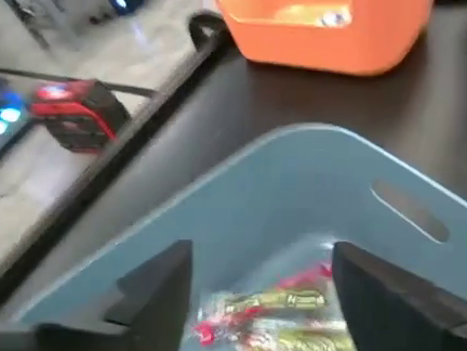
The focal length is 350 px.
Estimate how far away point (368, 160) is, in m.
0.230
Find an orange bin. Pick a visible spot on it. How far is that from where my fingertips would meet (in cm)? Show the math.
Where the fingertips would meet: pixel (263, 260), depth ≈ 11.0 cm
Orange bin: pixel (351, 37), depth ≈ 39.2 cm
Ahead = object depth - fingertip depth = 39.2 - 11.0 = 28.2 cm
Right of the fingertips ≈ 12.6 cm
Down from the fingertips ≈ -20.1 cm
Total distance = sqrt(ahead^2 + right^2 + down^2) = sqrt(28.2^2 + 12.6^2 + (-20.1)^2) = 36.9 cm
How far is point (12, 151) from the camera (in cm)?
231.3
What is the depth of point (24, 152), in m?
2.253
